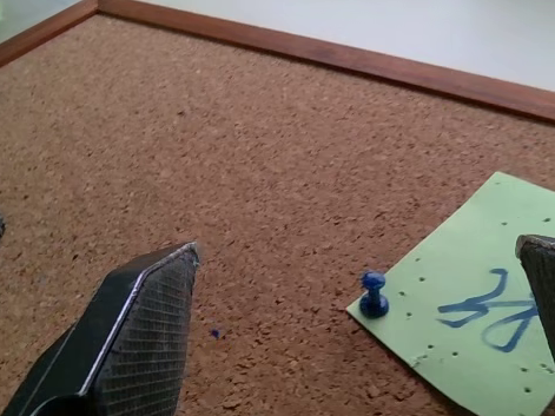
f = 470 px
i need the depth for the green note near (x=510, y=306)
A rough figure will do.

roughly 11 centimeters

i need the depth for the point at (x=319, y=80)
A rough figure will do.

roughly 20 centimeters

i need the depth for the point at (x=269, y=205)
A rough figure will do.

roughly 15 centimeters

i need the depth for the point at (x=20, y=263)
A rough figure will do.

roughly 15 centimeters

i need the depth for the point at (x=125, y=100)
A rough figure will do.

roughly 21 centimeters

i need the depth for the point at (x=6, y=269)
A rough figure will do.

roughly 15 centimeters

